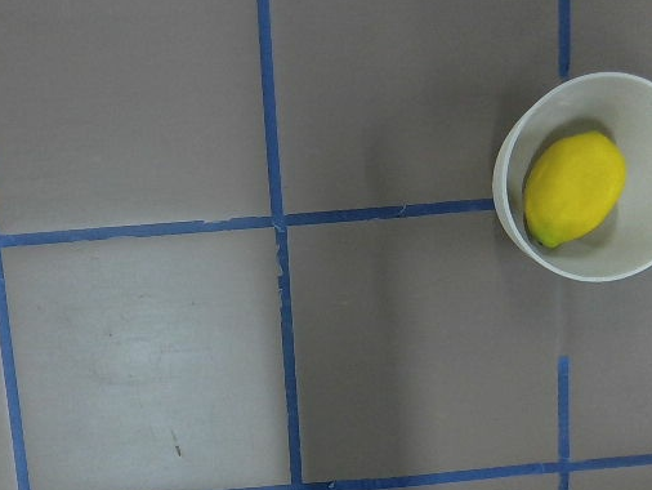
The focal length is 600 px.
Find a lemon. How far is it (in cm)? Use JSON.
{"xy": [576, 181], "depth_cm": 44.1}
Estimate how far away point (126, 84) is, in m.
0.481
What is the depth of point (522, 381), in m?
0.524
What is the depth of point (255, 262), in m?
0.504
